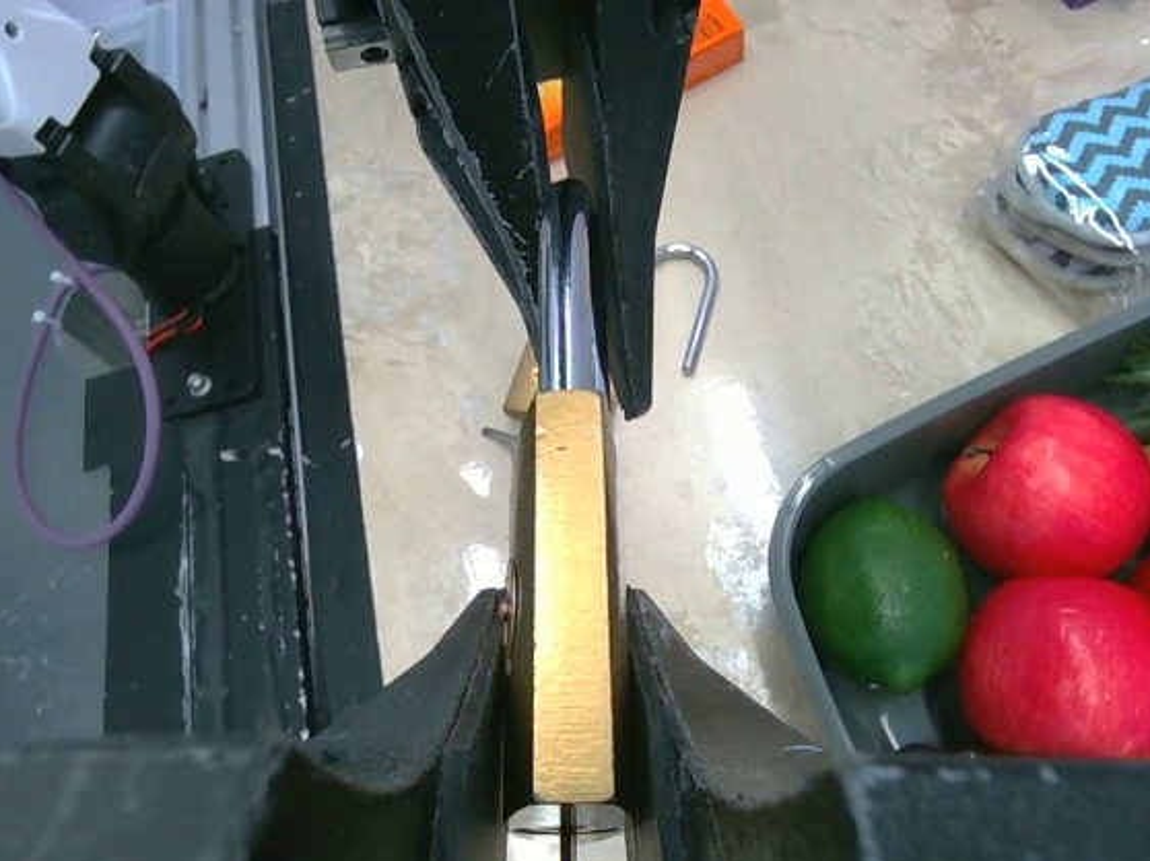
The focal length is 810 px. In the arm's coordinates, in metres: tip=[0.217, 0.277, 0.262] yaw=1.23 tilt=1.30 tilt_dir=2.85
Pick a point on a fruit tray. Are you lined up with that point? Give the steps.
Fruit tray: pixel (899, 462)
Spot straight below the gripper: (567, 604)
Error right in the image ≈ 0.113 m
Error up in the image ≈ 0.121 m
Image right, in the arm's axes = (cos(yaw), sin(yaw)) = (cos(1.23), sin(1.23)) = (0.334, 0.942)
Image up, in the arm's axes = (-sin(yaw), cos(yaw)) = (-0.942, 0.334)
Move = error right × image right + error up × image up = 0.113 × (0.334, 0.942) + 0.121 × (-0.942, 0.334) = (-0.076, 0.147) m
New position = tip + move = (0.217, 0.277) + (-0.076, 0.147) = (0.141, 0.424) m
Length of the move = √((-0.076)² + 0.147²) = 0.165 m
Lined up (within 0.02 m)? 0.165 ≥ 0.02, so no
